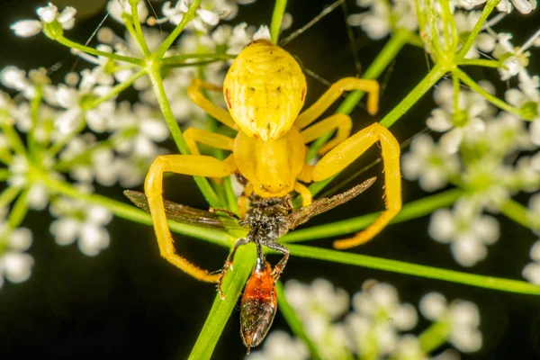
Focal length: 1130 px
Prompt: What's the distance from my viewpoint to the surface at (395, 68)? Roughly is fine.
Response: Depth: 3 inches.

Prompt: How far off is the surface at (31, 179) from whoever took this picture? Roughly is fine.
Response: Roughly 3 inches.

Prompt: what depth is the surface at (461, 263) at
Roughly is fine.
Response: Approximately 3 inches.

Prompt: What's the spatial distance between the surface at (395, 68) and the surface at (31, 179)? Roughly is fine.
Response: About 1 inch, straight-line.

